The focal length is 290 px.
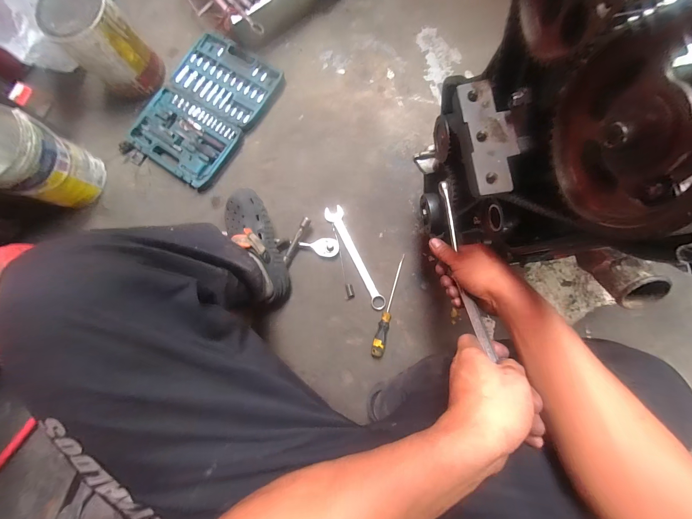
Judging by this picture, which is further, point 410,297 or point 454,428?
point 410,297

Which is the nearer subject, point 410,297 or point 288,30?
point 410,297

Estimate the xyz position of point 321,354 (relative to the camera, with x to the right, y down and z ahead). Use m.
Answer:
(-0.060, 0.228, 0.702)

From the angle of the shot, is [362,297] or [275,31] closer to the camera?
[362,297]

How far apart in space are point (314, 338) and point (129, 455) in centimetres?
46.6

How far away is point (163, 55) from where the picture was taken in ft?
2.893

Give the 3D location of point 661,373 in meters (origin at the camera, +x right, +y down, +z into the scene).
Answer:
(0.344, 0.125, 0.319)

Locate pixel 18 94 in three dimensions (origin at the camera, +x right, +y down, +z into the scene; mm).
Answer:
(-945, -475, 841)

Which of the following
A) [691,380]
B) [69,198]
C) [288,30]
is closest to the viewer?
[691,380]

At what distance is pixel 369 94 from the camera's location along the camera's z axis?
2.611 ft

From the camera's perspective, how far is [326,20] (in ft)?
2.768

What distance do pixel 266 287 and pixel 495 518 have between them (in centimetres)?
52.6

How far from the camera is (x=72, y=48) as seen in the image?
0.695 meters

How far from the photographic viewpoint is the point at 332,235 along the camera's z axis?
0.742 meters

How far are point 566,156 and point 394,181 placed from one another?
1.851 feet

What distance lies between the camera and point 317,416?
34.5 cm

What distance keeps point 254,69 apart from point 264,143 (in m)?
0.220

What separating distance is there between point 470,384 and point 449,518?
0.487ft

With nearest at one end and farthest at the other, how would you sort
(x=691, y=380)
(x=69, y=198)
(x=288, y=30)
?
(x=691, y=380) < (x=69, y=198) < (x=288, y=30)

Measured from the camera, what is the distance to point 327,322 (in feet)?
2.357

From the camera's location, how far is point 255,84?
807 millimetres

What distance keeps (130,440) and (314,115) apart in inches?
31.06

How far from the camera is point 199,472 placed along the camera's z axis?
279mm
